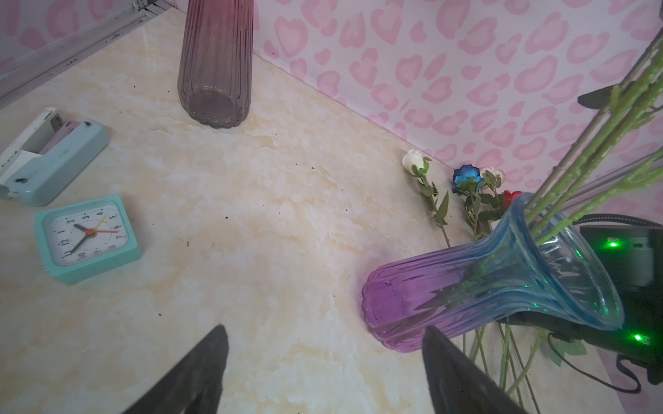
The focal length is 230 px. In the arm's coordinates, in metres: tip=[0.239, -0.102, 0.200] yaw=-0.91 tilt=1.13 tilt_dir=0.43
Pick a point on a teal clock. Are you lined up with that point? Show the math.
Teal clock: pixel (86, 239)
Where the gripper would land if lowered straight down: (235, 365)
Offset right in the picture: about -0.153 m
Offset up in the picture: about 0.088 m
Picture right, in the arm's axes = (cos(yaw), sin(yaw)) = (cos(-0.91), sin(-0.91)) = (0.614, -0.790)
Picture up, in the arm's axes = (-sin(yaw), cos(yaw)) = (0.790, 0.614)
Move = offset right * picture right + offset up * picture up = -0.153 * (0.614, -0.790) + 0.088 * (0.790, 0.614) = (-0.024, 0.175) m
Target = tip + move = (0.239, -0.102) + (-0.024, 0.175) = (0.215, 0.073) m
Length of the move = sqrt((-0.024)^2 + 0.175^2) = 0.177 m
Lined up (within 0.02 m)? 0.177 >= 0.02, so no
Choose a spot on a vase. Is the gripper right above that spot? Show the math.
Vase: pixel (217, 45)
Where the gripper would land if lowered straight down: (235, 365)
Offset right in the picture: about -0.101 m
Offset up in the picture: about 0.300 m
Picture right, in the arm's axes = (cos(yaw), sin(yaw)) = (cos(-0.91), sin(-0.91)) = (0.614, -0.790)
Picture up, in the arm's axes = (-sin(yaw), cos(yaw)) = (0.790, 0.614)
Move = offset right * picture right + offset up * picture up = -0.101 * (0.614, -0.790) + 0.300 * (0.790, 0.614) = (0.175, 0.264) m
Target = tip + move = (0.239, -0.102) + (0.175, 0.264) = (0.414, 0.162) m
Length of the move = sqrt(0.175^2 + 0.264^2) = 0.317 m
Lined up (within 0.02 m)? 0.317 >= 0.02, so no
